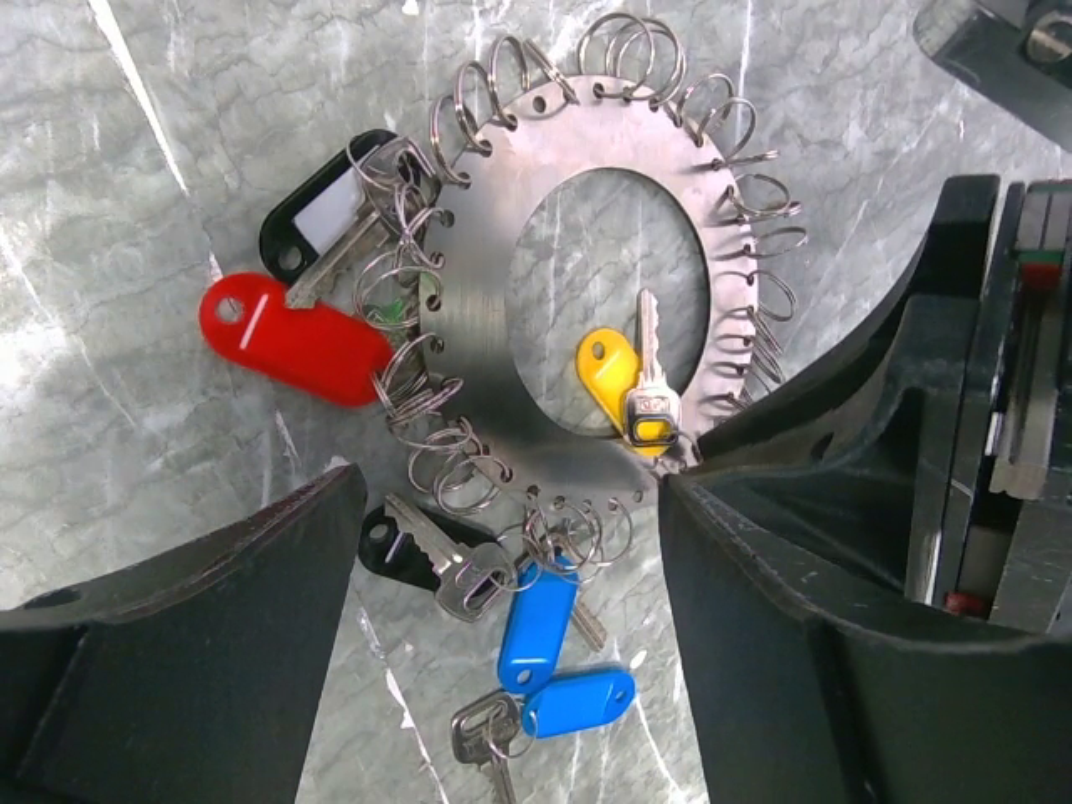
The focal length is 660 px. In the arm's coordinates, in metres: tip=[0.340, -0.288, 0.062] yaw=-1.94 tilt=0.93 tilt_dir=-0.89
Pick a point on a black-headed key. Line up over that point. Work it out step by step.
Black-headed key: pixel (402, 540)
Spot straight below the gripper: (424, 451)
Offset right in the picture ≈ -0.007 m
Offset up in the picture ≈ -0.024 m
Picture right, in the arm's axes = (cos(yaw), sin(yaw)) = (cos(-1.94), sin(-1.94)) = (-0.361, -0.933)
Picture up, in the arm's axes = (-sin(yaw), cos(yaw)) = (0.933, -0.361)
Move = offset right * picture right + offset up * picture up = -0.007 * (-0.361, -0.933) + (-0.024) * (0.933, -0.361) = (-0.020, 0.015) m
Goal = tip + move = (0.340, -0.288) + (-0.020, 0.015) = (0.320, -0.273) m
Length of the move = sqrt((-0.020)^2 + 0.015^2) = 0.025 m
Lined up before moving (within 0.02 m)? 0.025 >= 0.02, so no
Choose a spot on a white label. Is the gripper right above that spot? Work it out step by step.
White label: pixel (319, 218)
Spot straight below the gripper: (424, 451)
Offset right in the picture ≈ -0.030 m
Offset up in the picture ≈ 0.063 m
Picture right, in the arm's axes = (cos(yaw), sin(yaw)) = (cos(-1.94), sin(-1.94)) = (-0.361, -0.933)
Picture up, in the arm's axes = (-sin(yaw), cos(yaw)) = (0.933, -0.361)
Move = offset right * picture right + offset up * picture up = -0.030 * (-0.361, -0.933) + 0.063 * (0.933, -0.361) = (0.070, 0.005) m
Goal = tip + move = (0.340, -0.288) + (0.070, 0.005) = (0.410, -0.283) m
Length of the move = sqrt(0.070^2 + 0.005^2) = 0.070 m
Lined up (within 0.02 m)? 0.070 >= 0.02, so no
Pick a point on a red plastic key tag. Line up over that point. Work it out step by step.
Red plastic key tag: pixel (293, 344)
Spot straight below the gripper: (424, 451)
Offset right in the picture ≈ -0.037 m
Offset up in the picture ≈ 0.031 m
Picture right, in the arm's axes = (cos(yaw), sin(yaw)) = (cos(-1.94), sin(-1.94)) = (-0.361, -0.933)
Picture up, in the arm's axes = (-sin(yaw), cos(yaw)) = (0.933, -0.361)
Move = offset right * picture right + offset up * picture up = -0.037 * (-0.361, -0.933) + 0.031 * (0.933, -0.361) = (0.042, 0.023) m
Goal = tip + move = (0.340, -0.288) + (0.042, 0.023) = (0.382, -0.265) m
Length of the move = sqrt(0.042^2 + 0.023^2) = 0.048 m
Lined up before moving (within 0.02 m)? 0.048 >= 0.02, so no
